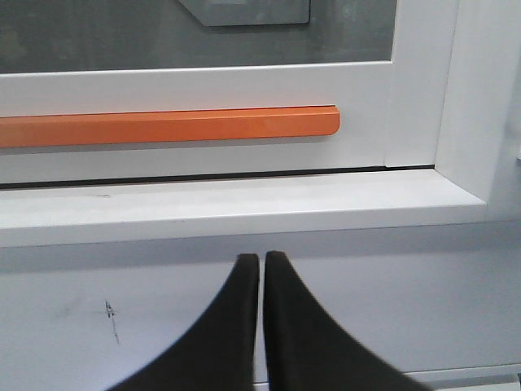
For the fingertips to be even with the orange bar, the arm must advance 24.8 centimeters.
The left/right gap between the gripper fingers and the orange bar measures 15.8 centimeters to the left.
